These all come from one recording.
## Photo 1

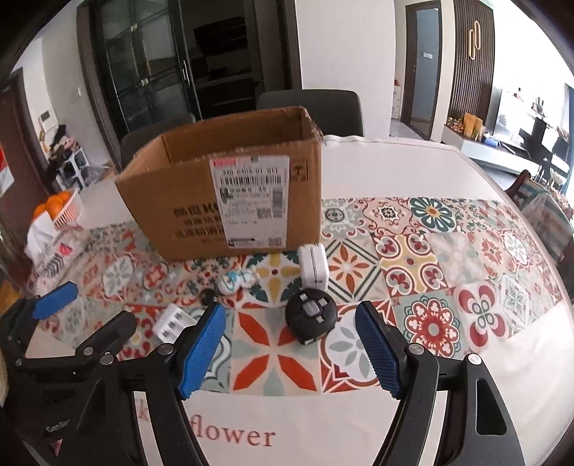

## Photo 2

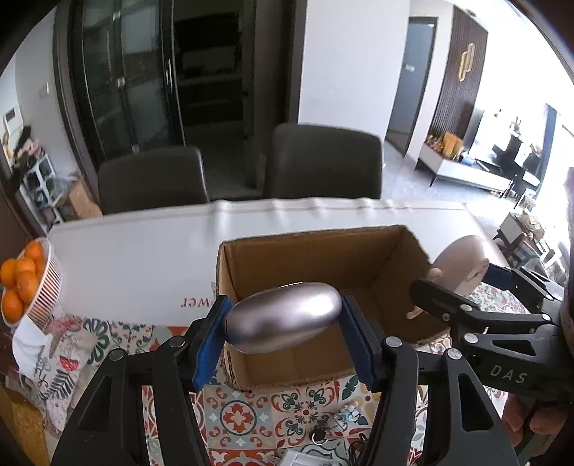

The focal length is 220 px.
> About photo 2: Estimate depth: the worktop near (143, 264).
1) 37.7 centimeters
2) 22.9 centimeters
1)
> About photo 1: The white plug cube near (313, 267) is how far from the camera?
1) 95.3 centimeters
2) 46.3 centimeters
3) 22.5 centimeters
3)
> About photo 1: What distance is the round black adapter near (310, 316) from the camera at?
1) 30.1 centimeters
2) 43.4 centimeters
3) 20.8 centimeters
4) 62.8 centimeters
3)
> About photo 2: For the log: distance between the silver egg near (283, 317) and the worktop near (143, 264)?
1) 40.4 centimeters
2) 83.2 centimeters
1)
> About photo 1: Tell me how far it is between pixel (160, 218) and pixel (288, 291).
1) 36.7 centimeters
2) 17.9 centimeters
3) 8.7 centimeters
2)
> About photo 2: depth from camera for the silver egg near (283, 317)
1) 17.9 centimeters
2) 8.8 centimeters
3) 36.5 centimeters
2)
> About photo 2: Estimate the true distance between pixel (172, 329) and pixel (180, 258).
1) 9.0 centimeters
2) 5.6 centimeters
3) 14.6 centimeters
3)
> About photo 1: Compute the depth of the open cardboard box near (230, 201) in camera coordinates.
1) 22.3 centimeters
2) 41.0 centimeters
1)
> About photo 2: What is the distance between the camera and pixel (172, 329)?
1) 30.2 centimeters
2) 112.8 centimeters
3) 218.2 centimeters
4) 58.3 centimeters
1)
